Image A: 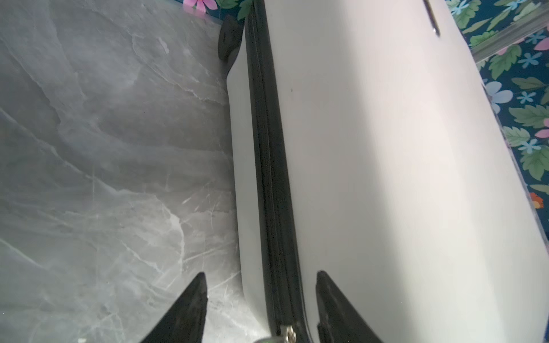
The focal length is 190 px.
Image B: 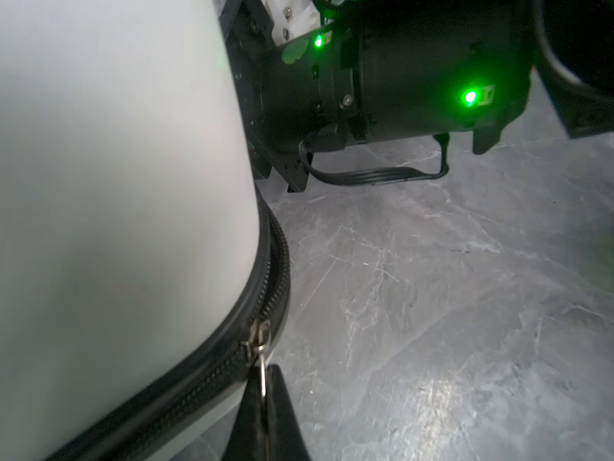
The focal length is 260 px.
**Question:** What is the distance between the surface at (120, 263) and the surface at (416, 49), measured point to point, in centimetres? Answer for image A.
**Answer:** 28.8

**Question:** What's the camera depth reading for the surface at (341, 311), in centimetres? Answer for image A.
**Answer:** 6.6

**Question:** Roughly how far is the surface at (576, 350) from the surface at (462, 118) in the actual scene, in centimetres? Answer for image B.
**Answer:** 20.3

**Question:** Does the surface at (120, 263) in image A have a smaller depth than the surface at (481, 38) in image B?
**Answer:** no

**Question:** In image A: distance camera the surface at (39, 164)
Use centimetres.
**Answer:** 18.1

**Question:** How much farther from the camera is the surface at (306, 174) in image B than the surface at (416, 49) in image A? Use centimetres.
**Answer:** 7.8

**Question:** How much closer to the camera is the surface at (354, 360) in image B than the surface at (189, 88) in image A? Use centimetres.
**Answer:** 8.4

